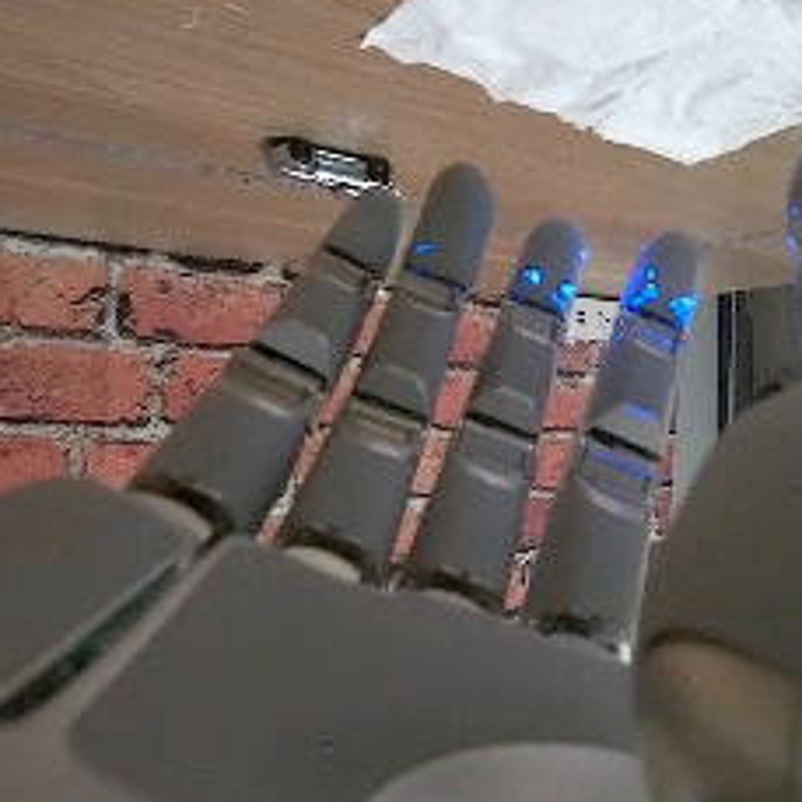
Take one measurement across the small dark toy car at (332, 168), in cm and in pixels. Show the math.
Real size ≈ 6.7 cm
Endpoints: (265, 153), (391, 182)
Apparent size = sqrt((391 - 265)^2 + (182 - 153)^2) = 129 px
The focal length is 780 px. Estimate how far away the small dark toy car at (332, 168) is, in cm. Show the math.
Depth = focal length * real size / apparent size = 780 * 6.7 / 129 = 40.5 cm
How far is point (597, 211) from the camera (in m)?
0.531
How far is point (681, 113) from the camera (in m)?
0.355
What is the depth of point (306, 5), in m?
0.269
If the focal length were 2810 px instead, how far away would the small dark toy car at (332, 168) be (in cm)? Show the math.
Depth = focal length * real size / apparent size = 2810 * 6.7 / 129 = 145.9 cm
